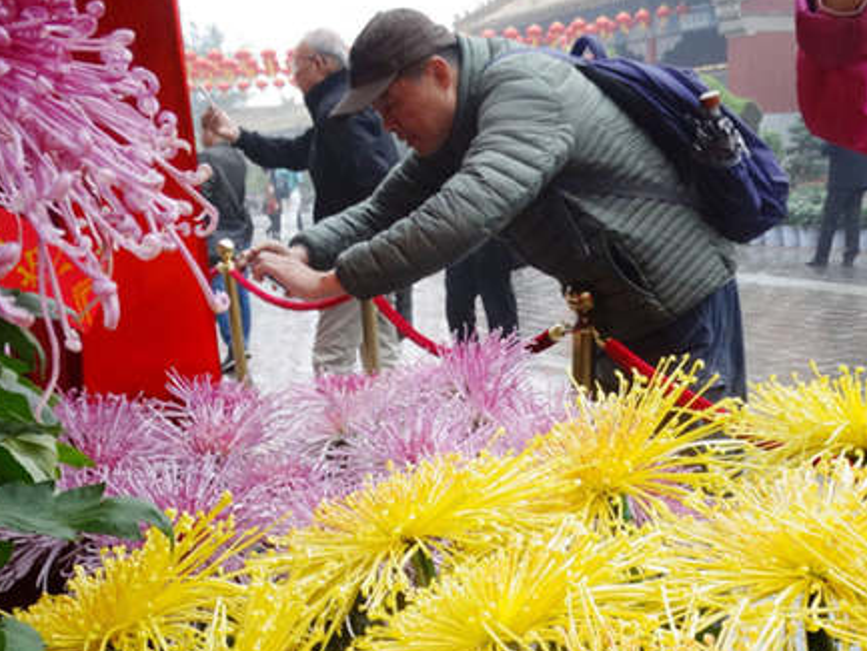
What depth would a depth sensor at the camera report for the man in green puffer jacket near (521, 195)?
(A) 1.71 m
(B) 0.45 m
(C) 3.35 m
(D) 0.88 m

A

Give me the direct distance from the baseball cap near (389, 55) to the man in green puffer jacket near (521, 195).
(A) 0.51 m
(B) 0.35 m
(C) 1.08 m
(D) 0.74 m

B

Quick one: depth of the spot at (529, 577)?
(A) 1.58 m
(B) 1.12 m
(C) 0.80 m
(D) 0.56 m

C

What distance separates the spot at (155, 337) from the camera?
(A) 0.94 m
(B) 1.73 m

B

is the baseball cap near (389, 55) further away than 0.9 m from cam
(A) Yes
(B) No

A

